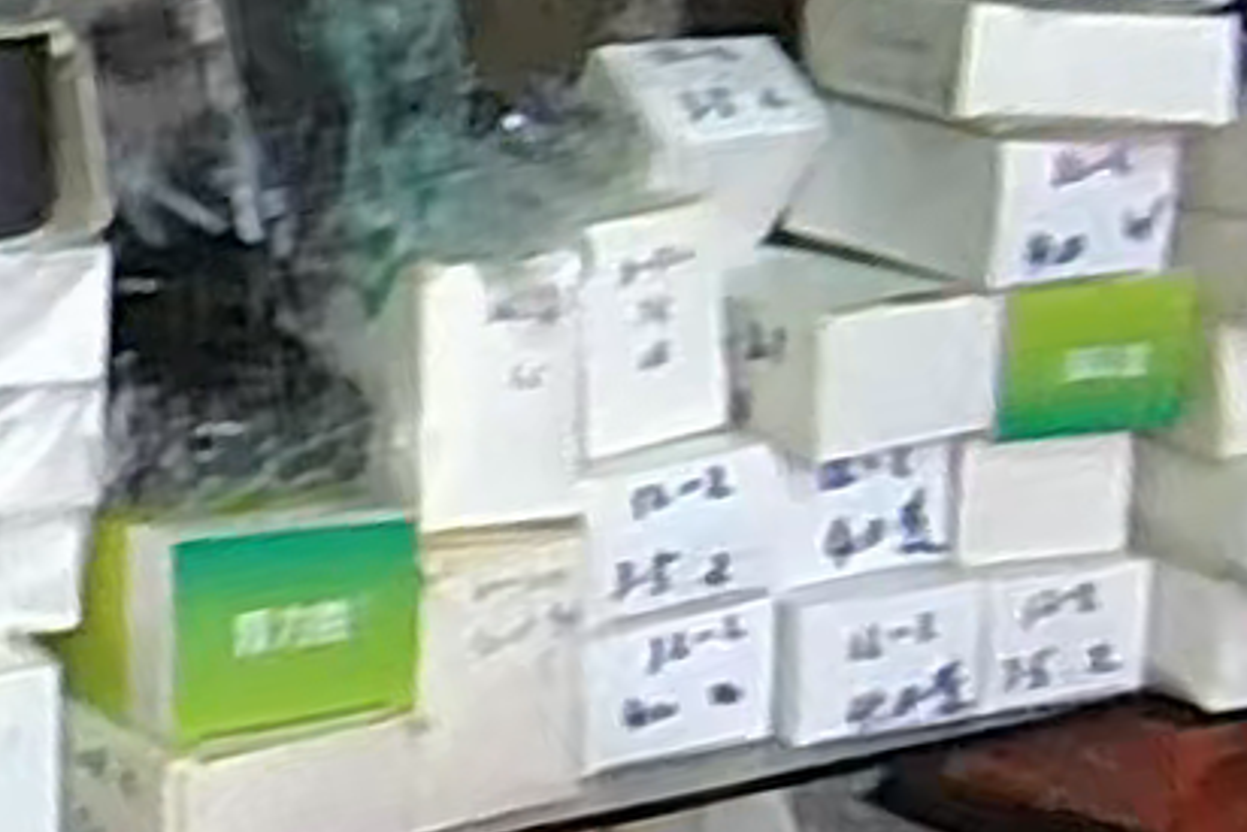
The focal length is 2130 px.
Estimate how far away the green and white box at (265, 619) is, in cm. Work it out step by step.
Edges: (65, 646), (421, 637)
True size ≈ 8.1 cm
Size in the image = sqrt((421 - 65)^2 + (646 - 637)^2) = 356 px
Distance = focal length * true size / size in the image = 2130 * 8.1 / 356 = 48.5 cm
